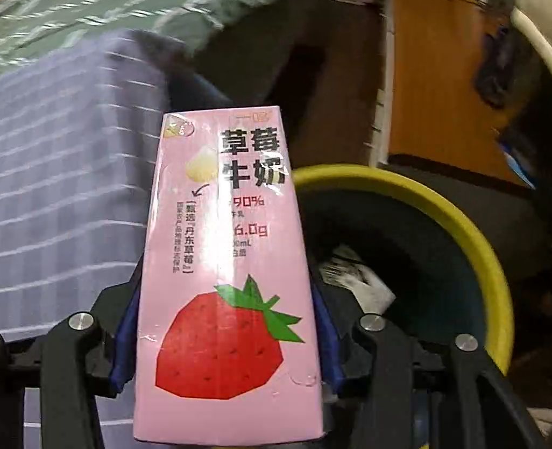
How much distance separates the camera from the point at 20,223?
6.94 inches

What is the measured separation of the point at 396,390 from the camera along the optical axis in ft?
0.205

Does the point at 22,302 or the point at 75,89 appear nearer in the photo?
the point at 22,302

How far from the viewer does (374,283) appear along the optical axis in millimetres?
291

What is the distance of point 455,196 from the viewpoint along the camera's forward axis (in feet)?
1.535

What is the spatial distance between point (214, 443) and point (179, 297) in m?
0.042

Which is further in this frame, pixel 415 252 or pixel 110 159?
pixel 415 252

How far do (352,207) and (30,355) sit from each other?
25.5 centimetres

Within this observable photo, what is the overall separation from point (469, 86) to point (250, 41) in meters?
0.687

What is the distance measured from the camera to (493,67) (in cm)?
50.2

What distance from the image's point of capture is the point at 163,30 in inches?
25.77

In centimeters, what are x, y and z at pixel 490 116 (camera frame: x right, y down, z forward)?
(40.7, -17.7, 49.5)

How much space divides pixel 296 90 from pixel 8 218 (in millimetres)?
1560

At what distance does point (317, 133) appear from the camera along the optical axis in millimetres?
1377

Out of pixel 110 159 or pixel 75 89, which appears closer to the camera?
pixel 110 159

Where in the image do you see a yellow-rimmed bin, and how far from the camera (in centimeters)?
[482,251], 21.8 centimeters

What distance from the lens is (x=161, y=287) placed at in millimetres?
89

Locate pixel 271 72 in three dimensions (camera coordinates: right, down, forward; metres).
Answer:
(-0.006, -0.564, 1.150)
